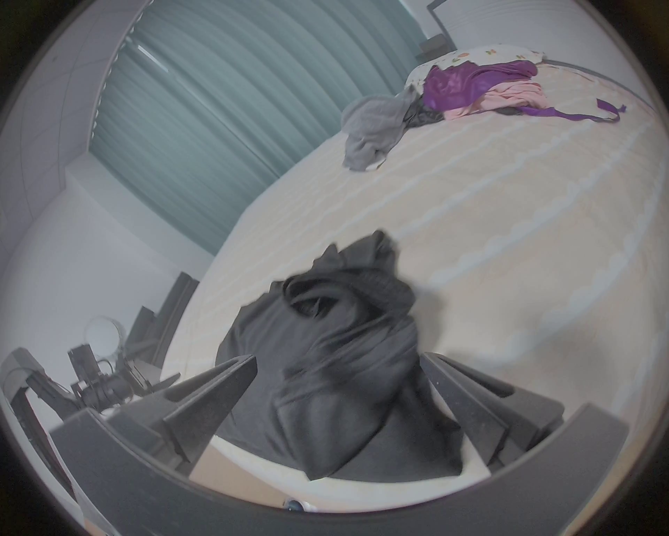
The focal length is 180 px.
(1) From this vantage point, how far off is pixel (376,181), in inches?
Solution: approximately 11.6 in
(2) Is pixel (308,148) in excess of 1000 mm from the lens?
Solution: yes
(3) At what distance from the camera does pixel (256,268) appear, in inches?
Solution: approximately 16.3 in
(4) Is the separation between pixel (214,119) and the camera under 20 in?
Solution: no
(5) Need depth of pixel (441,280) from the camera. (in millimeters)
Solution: approximately 138 mm
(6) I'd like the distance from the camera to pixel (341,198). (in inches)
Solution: approximately 13.4 in
